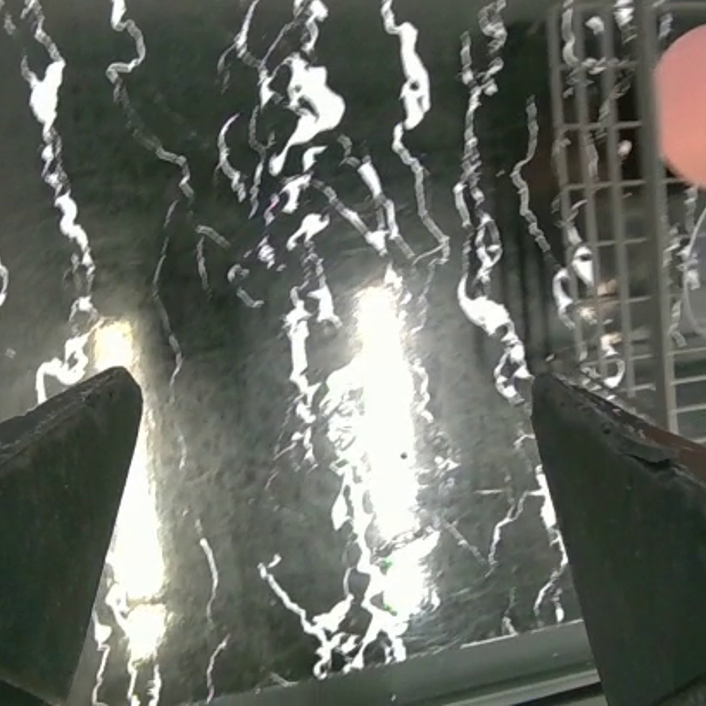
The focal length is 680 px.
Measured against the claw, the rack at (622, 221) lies right.
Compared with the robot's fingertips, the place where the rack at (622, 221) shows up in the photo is higher.
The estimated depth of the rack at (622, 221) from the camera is 14.6 inches.
